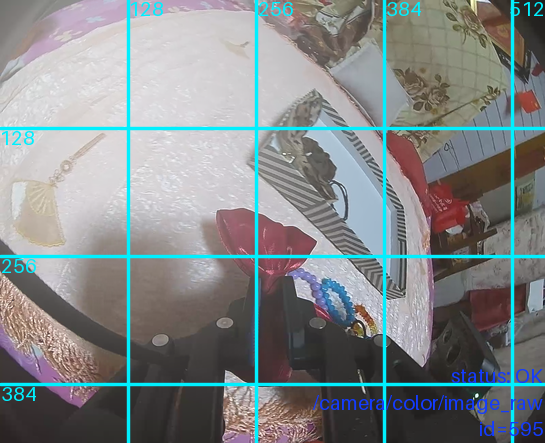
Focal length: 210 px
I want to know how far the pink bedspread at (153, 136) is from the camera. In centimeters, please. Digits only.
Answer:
14.6
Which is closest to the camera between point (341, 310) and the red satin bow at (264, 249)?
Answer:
red satin bow at (264, 249)
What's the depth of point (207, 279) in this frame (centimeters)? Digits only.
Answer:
14.7
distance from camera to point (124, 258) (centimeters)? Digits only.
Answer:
11.2
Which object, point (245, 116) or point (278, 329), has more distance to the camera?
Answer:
point (245, 116)
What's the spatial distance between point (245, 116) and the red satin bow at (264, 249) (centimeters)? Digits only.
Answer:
18.3
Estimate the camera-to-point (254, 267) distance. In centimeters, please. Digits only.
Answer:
11.5
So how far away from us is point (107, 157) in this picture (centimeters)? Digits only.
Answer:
11.6
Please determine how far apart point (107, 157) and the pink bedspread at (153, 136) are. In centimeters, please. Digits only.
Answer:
4.6
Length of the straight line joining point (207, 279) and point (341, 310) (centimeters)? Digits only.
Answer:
17.0
